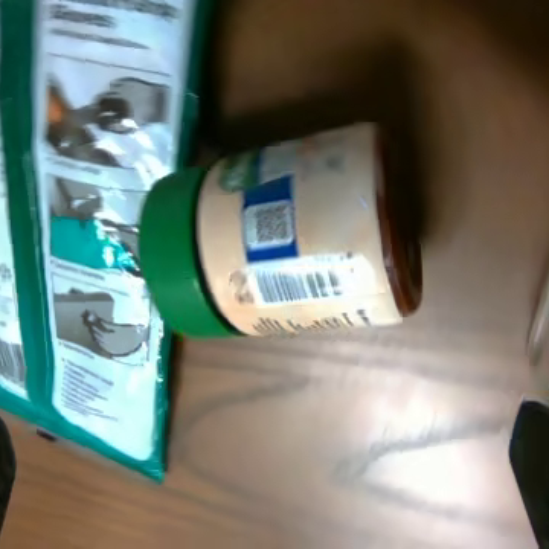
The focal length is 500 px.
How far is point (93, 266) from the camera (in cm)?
22.0
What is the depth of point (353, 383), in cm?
22.0
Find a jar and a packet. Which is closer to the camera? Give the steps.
Jar: at (281, 250), depth ≈ 14.5 cm
Packet: at (58, 109), depth ≈ 19.6 cm
Compare the depths: 14.5 < 19.6
Closer: jar
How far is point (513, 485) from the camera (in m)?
0.204
